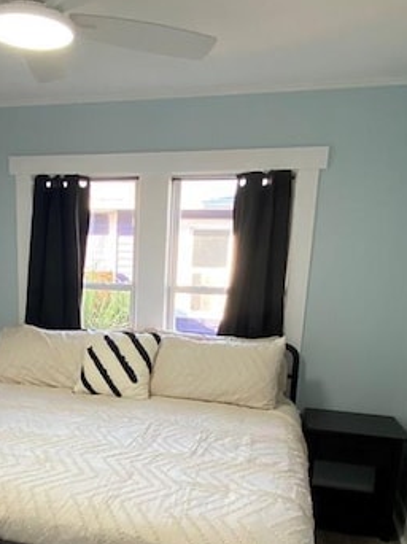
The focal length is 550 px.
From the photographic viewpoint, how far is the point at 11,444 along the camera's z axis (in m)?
2.08

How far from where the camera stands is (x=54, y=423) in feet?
7.94

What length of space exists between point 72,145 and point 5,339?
1397mm

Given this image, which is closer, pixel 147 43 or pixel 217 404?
pixel 147 43

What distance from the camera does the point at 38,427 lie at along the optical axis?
2.35 meters

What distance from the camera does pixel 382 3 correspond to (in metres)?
2.57

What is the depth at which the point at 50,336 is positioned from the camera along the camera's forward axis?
10.8 ft

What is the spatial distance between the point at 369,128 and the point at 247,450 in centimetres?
212

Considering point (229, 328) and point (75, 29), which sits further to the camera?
point (229, 328)

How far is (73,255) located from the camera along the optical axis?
3.76 meters

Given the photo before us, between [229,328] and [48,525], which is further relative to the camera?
[229,328]

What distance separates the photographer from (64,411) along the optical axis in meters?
2.65

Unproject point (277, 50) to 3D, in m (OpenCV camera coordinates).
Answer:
(0.32, -1.03, 3.04)

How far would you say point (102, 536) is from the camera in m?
1.50

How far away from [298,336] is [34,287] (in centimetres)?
182

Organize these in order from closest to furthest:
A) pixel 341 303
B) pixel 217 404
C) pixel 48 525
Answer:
pixel 48 525 → pixel 217 404 → pixel 341 303

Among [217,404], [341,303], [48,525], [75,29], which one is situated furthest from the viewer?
[341,303]

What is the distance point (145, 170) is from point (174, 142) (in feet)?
0.82

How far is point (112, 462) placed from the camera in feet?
6.47

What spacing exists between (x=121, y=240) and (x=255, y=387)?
1.45 metres

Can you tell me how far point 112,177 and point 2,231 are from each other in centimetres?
89

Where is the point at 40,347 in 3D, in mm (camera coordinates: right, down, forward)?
(-1015, 478, 3246)

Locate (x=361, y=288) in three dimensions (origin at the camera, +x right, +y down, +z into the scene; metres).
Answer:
(0.92, 0.15, 3.52)
